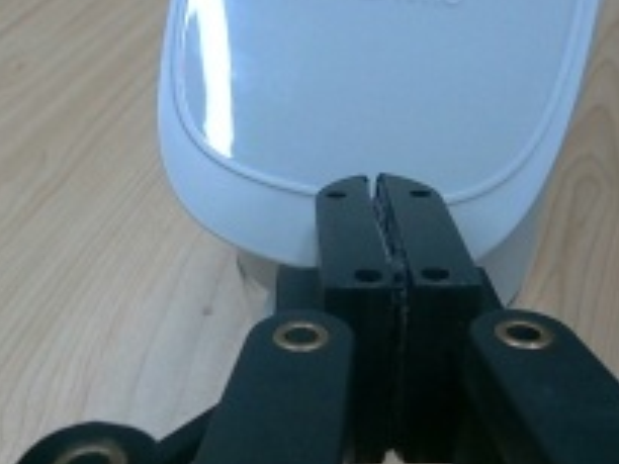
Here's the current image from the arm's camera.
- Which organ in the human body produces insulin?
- Insulin is produced by the pancreas.
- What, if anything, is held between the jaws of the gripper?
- No object is visible between the jaws of the gripper.
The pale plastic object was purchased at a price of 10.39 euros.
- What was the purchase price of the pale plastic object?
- The purchase price was 10.39 euros.
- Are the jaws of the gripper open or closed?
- Closed or nearly closed
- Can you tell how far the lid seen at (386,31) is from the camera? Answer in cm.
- 14.9 cm
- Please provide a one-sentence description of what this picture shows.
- A black robotic gripper is positioned over a pale, rounded plastic object resting on a light wood-grain surface.
